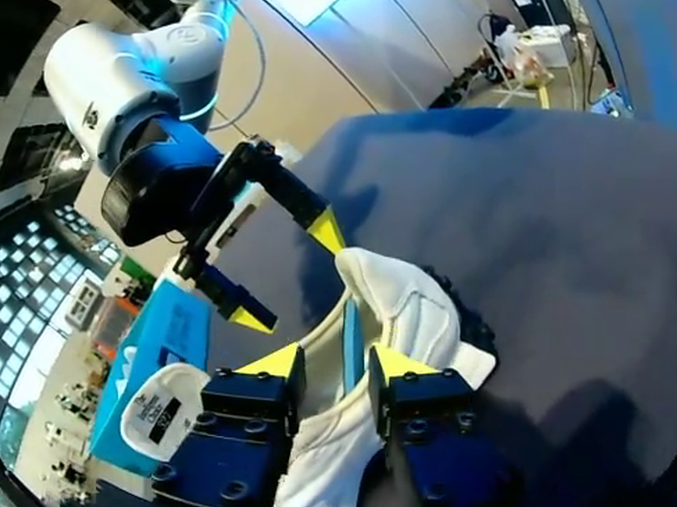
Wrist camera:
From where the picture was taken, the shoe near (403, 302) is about 5.8 inches away.
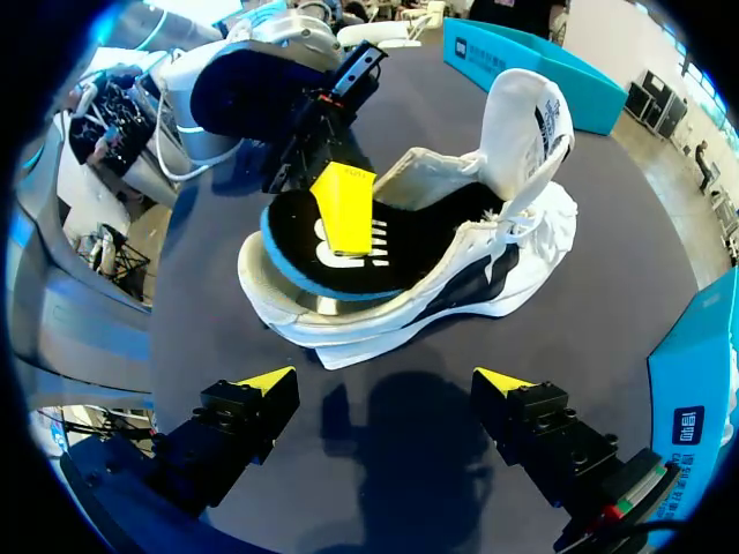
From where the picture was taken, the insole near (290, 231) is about 4.0 inches away.
